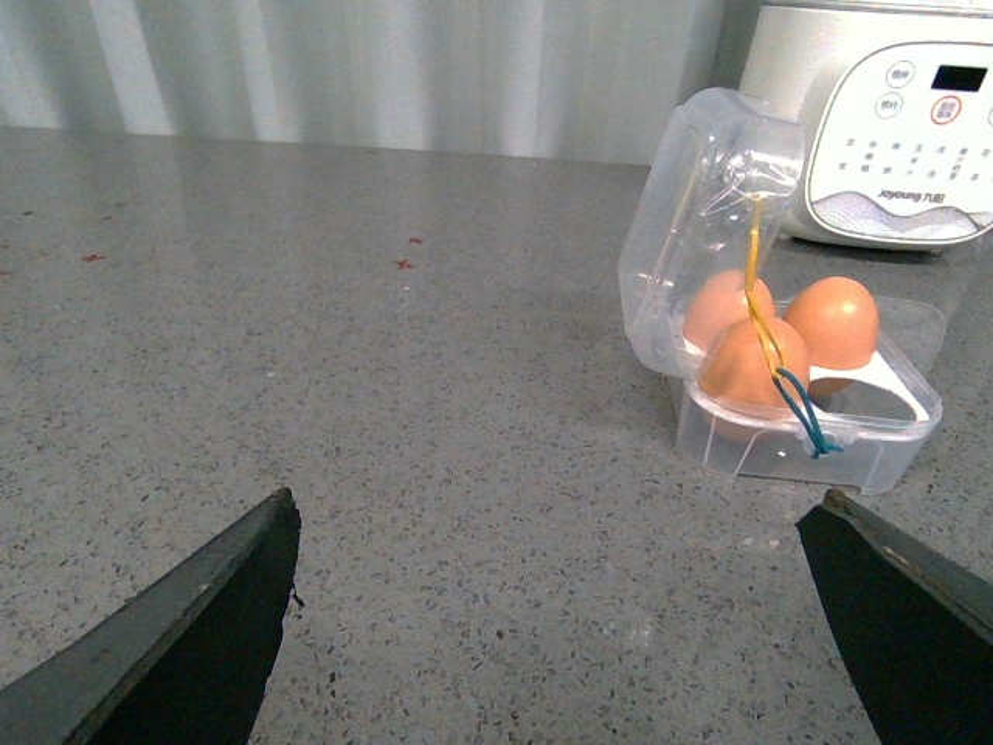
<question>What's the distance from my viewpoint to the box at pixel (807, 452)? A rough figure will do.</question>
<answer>Approx. 9 inches.</answer>
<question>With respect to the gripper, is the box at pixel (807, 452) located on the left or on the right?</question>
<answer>Right.</answer>
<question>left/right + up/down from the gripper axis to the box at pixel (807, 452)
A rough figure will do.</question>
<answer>Right: 4 inches, then down: 3 inches.</answer>
